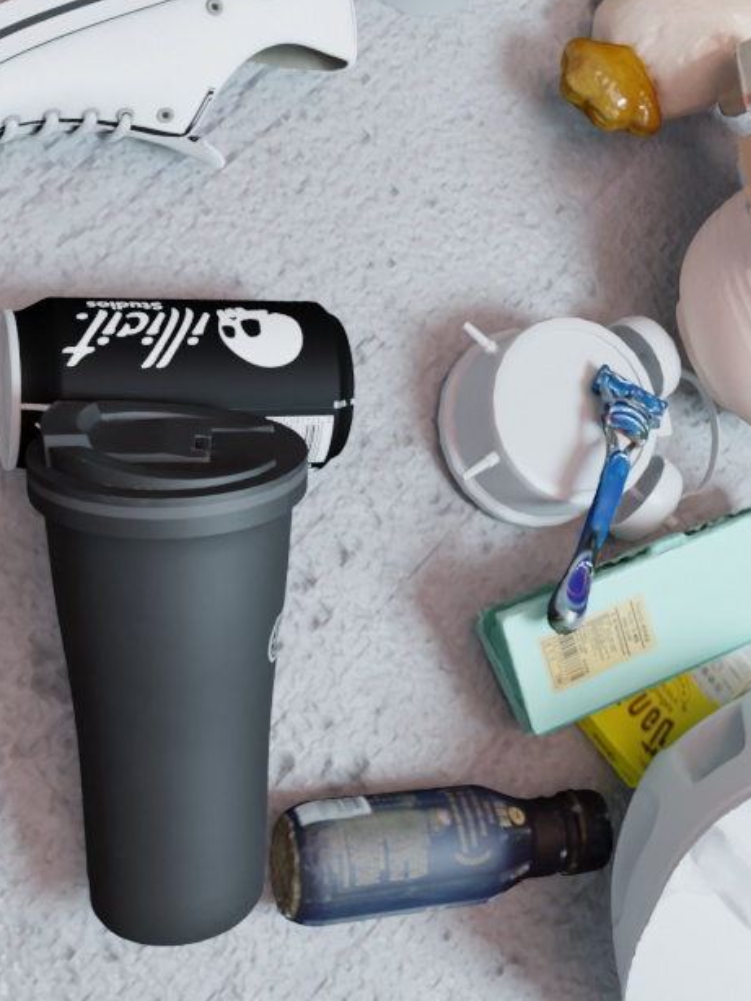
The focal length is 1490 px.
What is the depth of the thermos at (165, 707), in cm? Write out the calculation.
Opposite edges: (165, 404), (165, 945)
Real size across the line of sight ≈ 22.1 cm
Size in the image = 945 - 404 = 541 px
Distance = focal length * real size / size in the image = 1490 * 22.1 / 541 = 60.9 cm
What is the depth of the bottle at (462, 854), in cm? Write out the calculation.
Opposite edges: (268, 869), (612, 821)
Real size across the line of sight ≈ 16.3 cm
Size in the image = sqrt((612 - 268)^2 + (869 - 821)^2) = 347 px
Distance = focal length * real size / size in the image = 1490 * 16.3 / 347 = 70.0 cm
